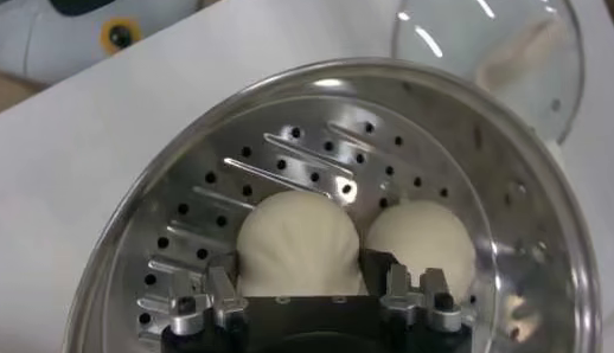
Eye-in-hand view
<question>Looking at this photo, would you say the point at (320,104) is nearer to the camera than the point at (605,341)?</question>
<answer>Yes</answer>
